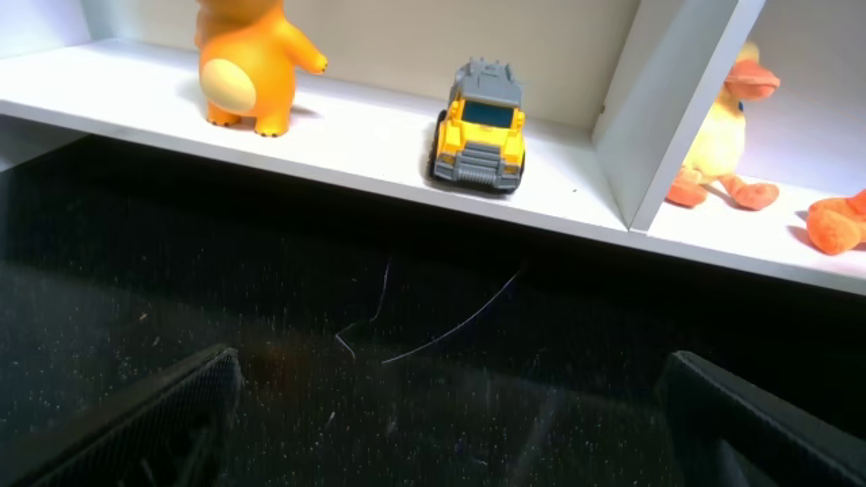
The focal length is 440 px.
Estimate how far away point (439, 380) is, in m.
0.28
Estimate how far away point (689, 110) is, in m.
0.24
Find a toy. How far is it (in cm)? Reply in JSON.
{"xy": [253, 46], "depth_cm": 29.0}
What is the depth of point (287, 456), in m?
0.22
